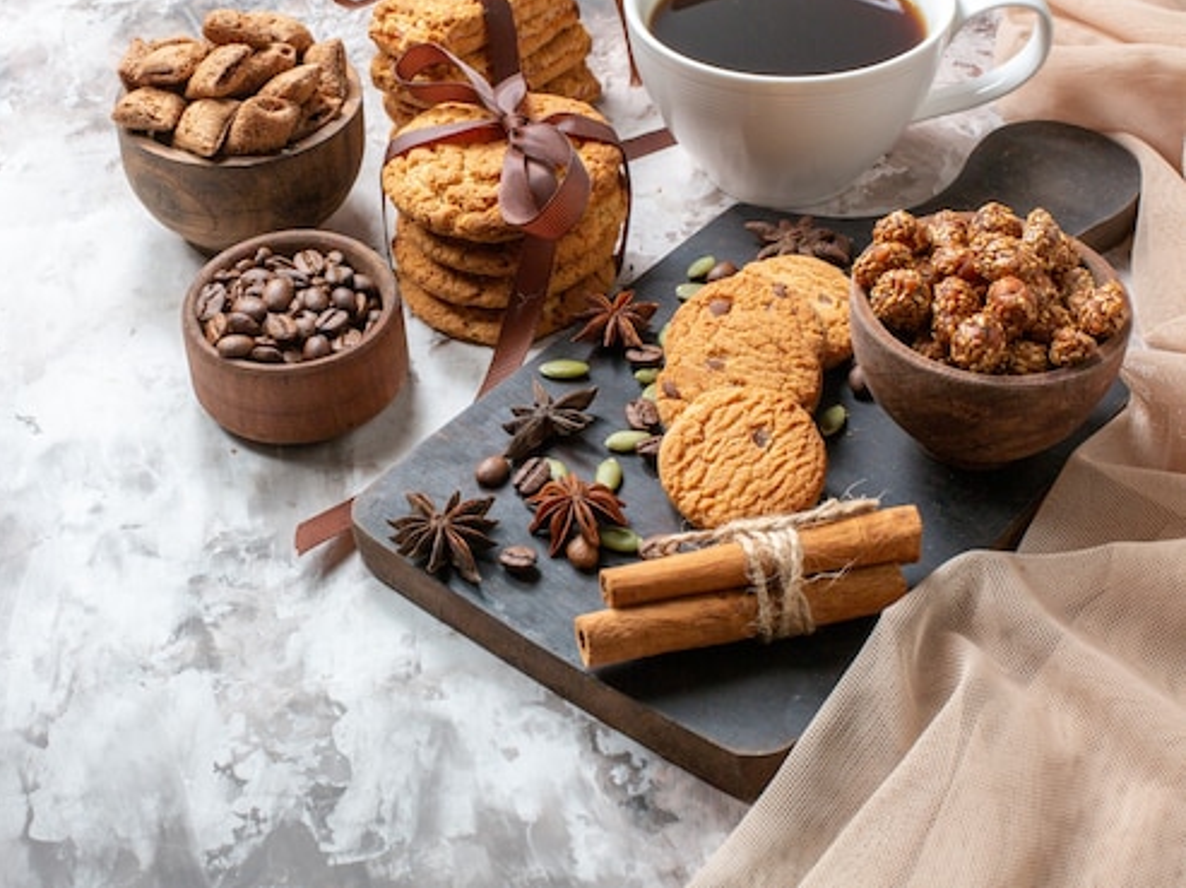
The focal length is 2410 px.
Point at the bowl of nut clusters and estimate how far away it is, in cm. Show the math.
Location: (985, 330)
Endpoints: (852, 285), (1117, 376)
Apparent size = sqrt((1117 - 852)^2 + (376 - 285)^2) = 280 px
Real size: about 7.9 cm
Distance = focal length * real size / apparent size = 2410 * 7.9 / 280 = 68.0 cm
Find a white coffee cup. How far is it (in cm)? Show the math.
Location: (811, 109)
Endpoints: (643, 75), (1047, 42)
Apparent size = sqrt((1047 - 643)^2 + (75 - 42)^2) = 405 px
Real size: about 13.6 cm
Distance = focal length * real size / apparent size = 2410 * 13.6 / 405 = 80.9 cm
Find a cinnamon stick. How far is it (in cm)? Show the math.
Location: (725, 614)
Endpoints: (578, 641), (905, 583)
Apparent size = sqrt((905 - 578)^2 + (641 - 583)^2) = 332 px
Real size: about 9.1 cm
Distance = focal length * real size / apparent size = 2410 * 9.1 / 332 = 66.1 cm
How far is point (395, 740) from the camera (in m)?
0.679
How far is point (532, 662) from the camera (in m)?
0.685
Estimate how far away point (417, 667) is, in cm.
69.7
